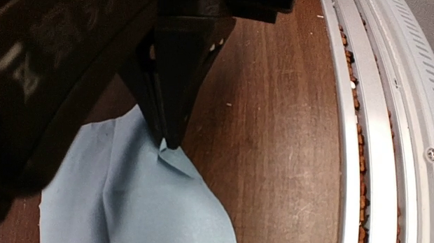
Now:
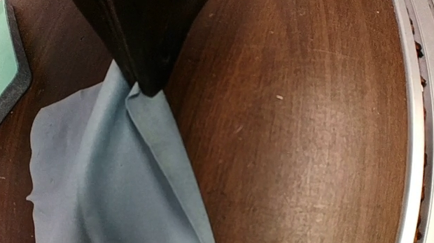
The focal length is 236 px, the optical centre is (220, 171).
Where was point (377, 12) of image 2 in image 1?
[311, 33]
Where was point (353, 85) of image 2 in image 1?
[287, 90]
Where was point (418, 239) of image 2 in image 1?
[365, 204]
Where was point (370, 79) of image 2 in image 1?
[302, 84]
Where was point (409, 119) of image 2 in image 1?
[339, 109]
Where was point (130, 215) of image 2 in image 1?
[120, 195]
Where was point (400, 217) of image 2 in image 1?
[341, 185]
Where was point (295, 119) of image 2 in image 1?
[240, 119]
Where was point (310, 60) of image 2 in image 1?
[252, 77]
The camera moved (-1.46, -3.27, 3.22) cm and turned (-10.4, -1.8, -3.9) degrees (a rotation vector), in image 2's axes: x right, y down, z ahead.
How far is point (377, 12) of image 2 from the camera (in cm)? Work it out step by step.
Same point in image 1: (311, 33)
Lens distortion: too large to triangulate
Depth ≈ 10.8 cm
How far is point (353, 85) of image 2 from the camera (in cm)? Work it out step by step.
Same point in image 1: (287, 90)
Lens distortion: too large to triangulate
Depth ≈ 10.3 cm
